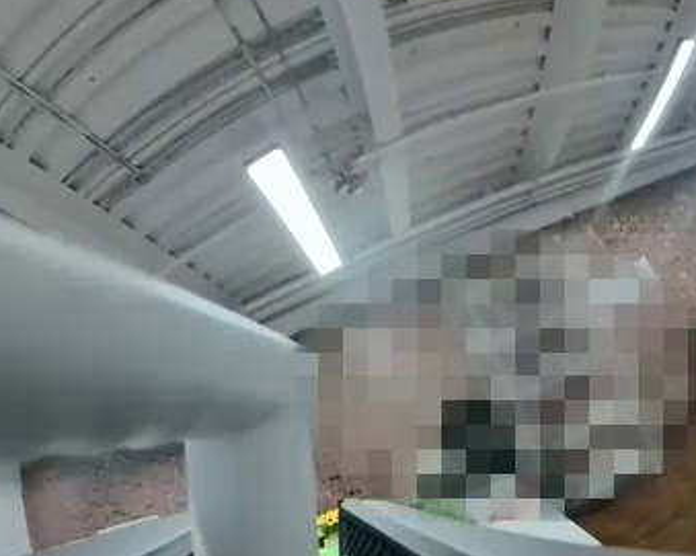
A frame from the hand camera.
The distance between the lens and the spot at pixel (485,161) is 3.06 meters.
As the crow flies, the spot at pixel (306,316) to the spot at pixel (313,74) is 2.22 meters.
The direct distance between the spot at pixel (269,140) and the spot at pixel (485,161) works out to 2.12 meters.
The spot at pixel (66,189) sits 1.48 meters from the camera.
